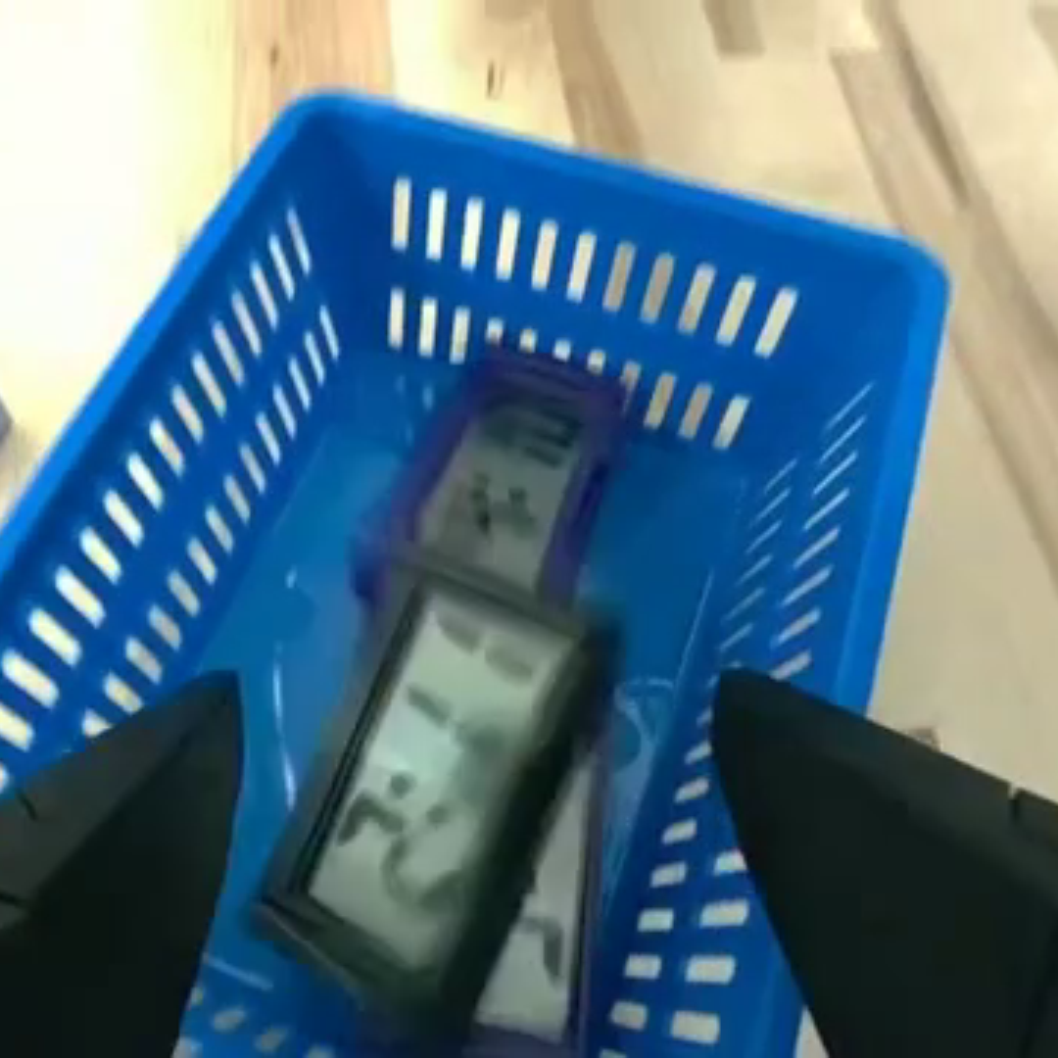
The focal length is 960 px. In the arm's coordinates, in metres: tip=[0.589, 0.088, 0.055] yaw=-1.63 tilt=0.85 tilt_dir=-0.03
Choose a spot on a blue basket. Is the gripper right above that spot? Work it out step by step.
Blue basket: pixel (189, 559)
Where the gripper would land: (479, 783)
Error right in the picture ≈ -0.050 m
Error up in the picture ≈ 0.043 m
Picture right, in the arm's axes = (cos(yaw), sin(yaw)) = (cos(-1.63), sin(-1.63)) = (-0.059, -0.998)
Picture up, in the arm's axes = (-sin(yaw), cos(yaw)) = (0.998, -0.059)
Move = error right × picture right + error up × picture up = -0.050 × (-0.059, -0.998) + 0.043 × (0.998, -0.059) = (0.046, 0.047) m
Target = tip + move = (0.589, 0.088) + (0.046, 0.047) = (0.635, 0.135) m
Length of the move = √(0.046² + 0.047²) = 0.066 m
Lined up (within 0.02 m)? 0.066 ≥ 0.02, so no
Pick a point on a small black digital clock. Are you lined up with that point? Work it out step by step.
Small black digital clock: pixel (436, 771)
Where the gripper would land: (479, 783)
Error right in the picture ≈ -0.006 m
Error up in the picture ≈ 0.002 m
Picture right, in the arm's axes = (cos(yaw), sin(yaw)) = (cos(-1.63), sin(-1.63)) = (-0.059, -0.998)
Picture up, in the arm's axes = (-sin(yaw), cos(yaw)) = (0.998, -0.059)
Move = error right × picture right + error up × picture up = -0.006 × (-0.059, -0.998) + 0.002 × (0.998, -0.059) = (0.002, 0.006) m
Target = tip + move = (0.589, 0.088) + (0.002, 0.006) = (0.591, 0.094) m
Length of the move = √(0.002² + 0.006²) = 0.006 m
Lined up (within 0.02 m)? 0.006 < 0.02, so yes
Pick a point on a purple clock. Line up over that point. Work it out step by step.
Purple clock: pixel (506, 486)
Where the gripper would land: (479, 783)
Error right in the picture ≈ 0.008 m
Error up in the picture ≈ 0.059 m
Picture right, in the arm's axes = (cos(yaw), sin(yaw)) = (cos(-1.63), sin(-1.63)) = (-0.059, -0.998)
Picture up, in the arm's axes = (-sin(yaw), cos(yaw)) = (0.998, -0.059)
Move = error right × picture right + error up × picture up = 0.008 × (-0.059, -0.998) + 0.059 × (0.998, -0.059) = (0.058, -0.011) m
Target = tip + move = (0.589, 0.088) + (0.058, -0.011) = (0.647, 0.077) m
Length of the move = √(0.058² + (-0.011)²) = 0.059 m
Lined up before the move (within 0.02 m)? 0.059 ≥ 0.02, so no
